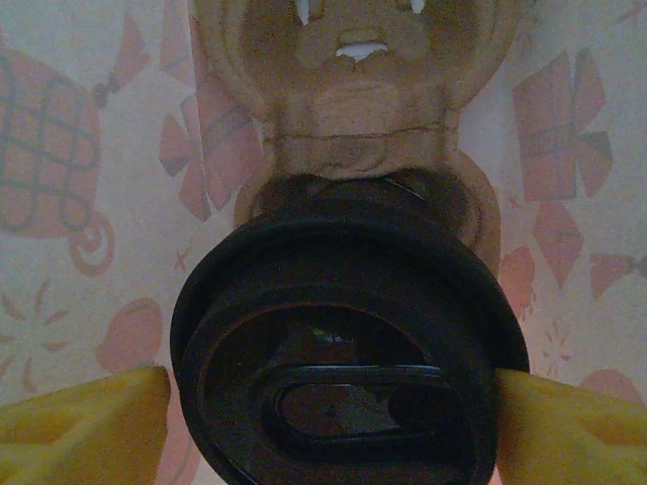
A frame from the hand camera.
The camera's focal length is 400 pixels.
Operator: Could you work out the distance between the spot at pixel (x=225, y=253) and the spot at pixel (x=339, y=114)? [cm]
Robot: approx. 11.2 cm
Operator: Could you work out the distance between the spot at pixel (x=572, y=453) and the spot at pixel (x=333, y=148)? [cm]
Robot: approx. 14.9 cm
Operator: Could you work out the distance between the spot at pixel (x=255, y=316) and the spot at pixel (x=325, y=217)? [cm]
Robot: approx. 2.7 cm
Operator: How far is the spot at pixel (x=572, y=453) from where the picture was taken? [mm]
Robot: approx. 61 mm
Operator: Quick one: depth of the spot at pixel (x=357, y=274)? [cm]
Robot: approx. 8.4 cm
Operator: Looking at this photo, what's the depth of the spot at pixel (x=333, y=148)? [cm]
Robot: approx. 18.5 cm
